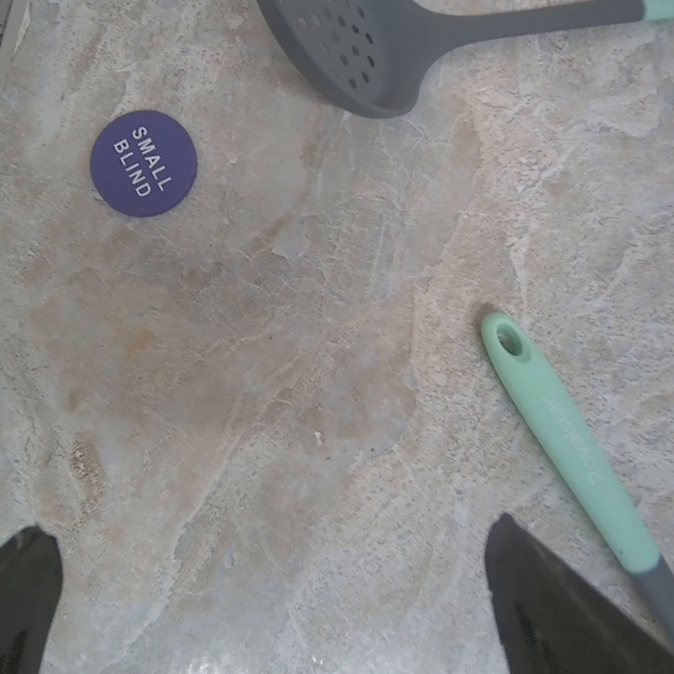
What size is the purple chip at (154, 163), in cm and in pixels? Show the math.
Real size ≈ 4.8 cm
Edges: (89, 163), (197, 163)
Size in pixels = 197 − 89 = 108 px
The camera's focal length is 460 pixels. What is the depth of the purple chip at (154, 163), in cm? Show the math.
Distance = focal length × real size ÷ size in pixels = 460 × 4.8 ÷ 108 = 20.4 cm
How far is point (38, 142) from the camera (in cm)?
21.0
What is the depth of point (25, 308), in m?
0.20
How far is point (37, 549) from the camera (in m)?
0.09
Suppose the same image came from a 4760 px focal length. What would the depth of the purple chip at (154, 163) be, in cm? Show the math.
Distance = focal length × real size ÷ size in pixels = 4760 × 4.8 ÷ 108 = 211.6 cm
